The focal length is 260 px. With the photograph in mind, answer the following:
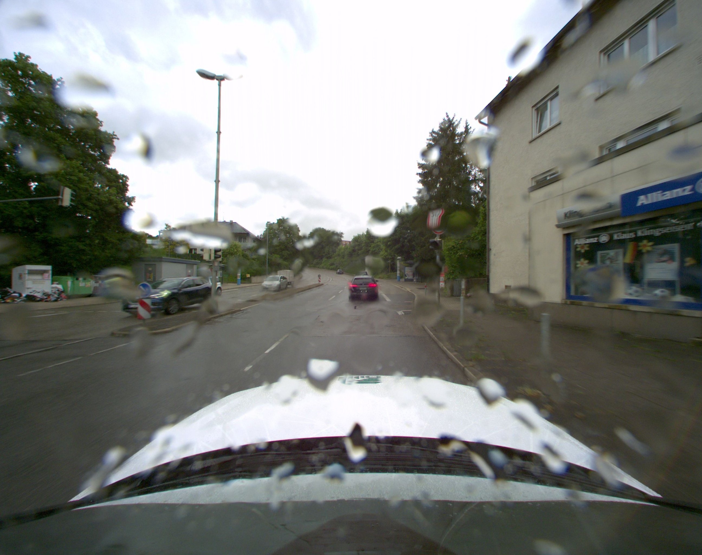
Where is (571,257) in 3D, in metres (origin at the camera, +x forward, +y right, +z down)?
(6.74, 5.54, -0.48)

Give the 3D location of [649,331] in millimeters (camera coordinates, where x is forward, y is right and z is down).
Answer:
(4963, 5548, 1024)

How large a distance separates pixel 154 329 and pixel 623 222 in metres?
12.0

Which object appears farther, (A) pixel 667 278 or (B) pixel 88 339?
(B) pixel 88 339

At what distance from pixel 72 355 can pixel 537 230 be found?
38.6ft

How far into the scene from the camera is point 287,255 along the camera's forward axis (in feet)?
195

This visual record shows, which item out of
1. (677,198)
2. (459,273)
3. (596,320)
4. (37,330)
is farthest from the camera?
(459,273)

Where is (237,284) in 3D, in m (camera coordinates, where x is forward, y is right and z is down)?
(37.45, -16.84, 1.14)

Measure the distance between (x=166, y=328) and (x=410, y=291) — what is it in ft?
58.4

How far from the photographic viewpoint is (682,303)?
15.2 feet

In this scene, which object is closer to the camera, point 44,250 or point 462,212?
point 462,212

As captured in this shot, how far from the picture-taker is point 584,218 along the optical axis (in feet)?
20.1

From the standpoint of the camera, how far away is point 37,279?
16.7 m

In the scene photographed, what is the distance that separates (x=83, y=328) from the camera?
858cm

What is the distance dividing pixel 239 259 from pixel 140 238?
55.1 ft

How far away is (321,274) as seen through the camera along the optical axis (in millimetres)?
37292

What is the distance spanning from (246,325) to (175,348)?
204 cm

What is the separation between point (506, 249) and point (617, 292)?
604cm

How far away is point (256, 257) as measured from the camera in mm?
47085

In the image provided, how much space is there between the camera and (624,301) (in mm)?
5513

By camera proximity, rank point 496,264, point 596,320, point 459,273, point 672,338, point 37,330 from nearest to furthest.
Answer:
1. point 672,338
2. point 596,320
3. point 37,330
4. point 496,264
5. point 459,273

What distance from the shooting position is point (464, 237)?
54.6ft

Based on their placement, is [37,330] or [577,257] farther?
[37,330]
